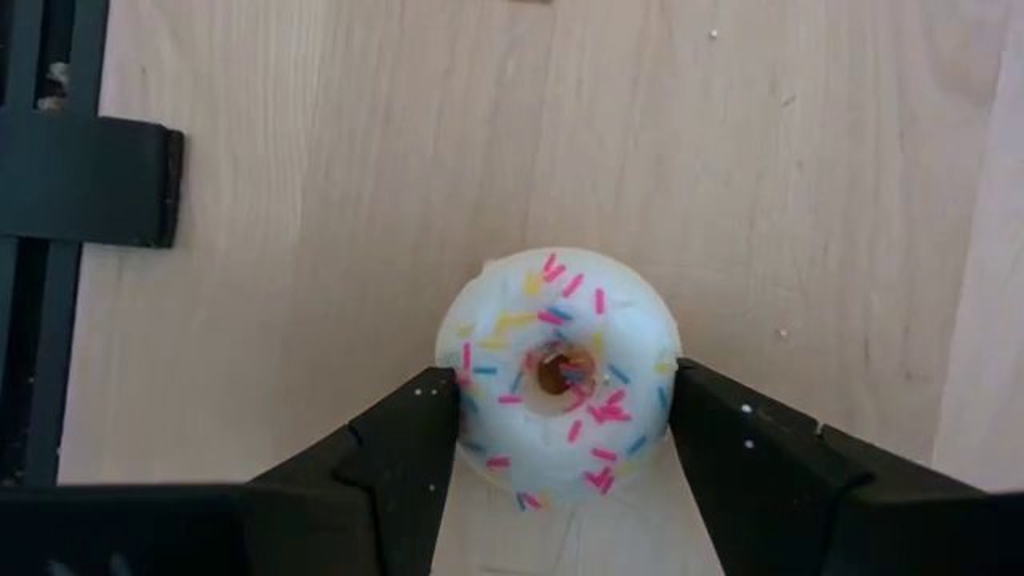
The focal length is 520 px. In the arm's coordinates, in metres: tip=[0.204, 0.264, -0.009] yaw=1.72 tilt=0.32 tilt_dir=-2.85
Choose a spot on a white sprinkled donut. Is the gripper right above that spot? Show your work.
White sprinkled donut: pixel (560, 346)
Where the gripper would land: (565, 379)
Gap right in the image ≈ -0.002 m
Gap up in the image ≈ 0.009 m
Image right, in the arm's axes = (cos(yaw), sin(yaw)) = (cos(1.72), sin(1.72)) = (-0.149, 0.989)
Image up, in the arm's axes = (-sin(yaw), cos(yaw)) = (-0.989, -0.149)
Move = gap right × image right + gap up × image up = -0.002 × (-0.149, 0.989) + 0.009 × (-0.989, -0.149) = (-0.009, -0.003) m
Target = tip + move = (0.204, 0.264) + (-0.009, -0.003) = (0.195, 0.261) m
Distance to move = √((-0.009)² + (-0.003)²) = 0.009 m
Lined up (within 0.02 m)? 0.009 < 0.02, so yes
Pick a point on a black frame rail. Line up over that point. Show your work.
Black frame rail: pixel (90, 168)
Where the gripper would land: (565, 379)
Gap right in the image ≈ -0.095 m
Gap up in the image ≈ 0.043 m
Image right, in the arm's axes = (cos(yaw), sin(yaw)) = (cos(1.72), sin(1.72)) = (-0.149, 0.989)
Image up, in the arm's axes = (-sin(yaw), cos(yaw)) = (-0.989, -0.149)
Move = gap right × image right + gap up × image up = -0.095 × (-0.149, 0.989) + 0.043 × (-0.989, -0.149) = (-0.028, -0.100) m
Target = tip + move = (0.204, 0.264) + (-0.028, -0.100) = (0.176, 0.164) m
Distance to move = √((-0.028)² + (-0.100)²) = 0.104 m
Lined up already (within 0.02 m)? 0.104 ≥ 0.02, so no
